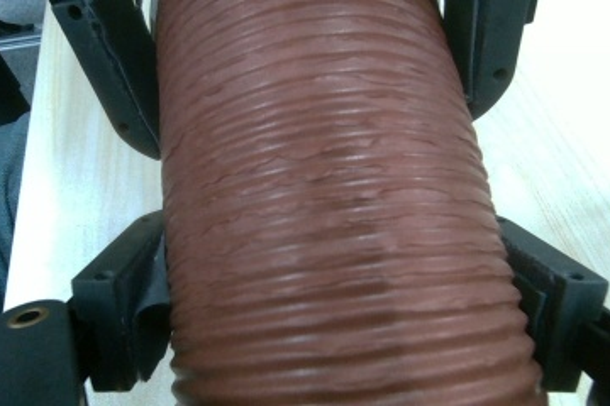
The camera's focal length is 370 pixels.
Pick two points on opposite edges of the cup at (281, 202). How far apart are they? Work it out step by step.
True span ≈ 6.3 cm
Edges: (165, 202), (490, 202)
Span in the image = 490 - 165 = 325 px
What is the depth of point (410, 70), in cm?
6.6
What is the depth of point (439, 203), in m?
0.060
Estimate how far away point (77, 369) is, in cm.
5.2
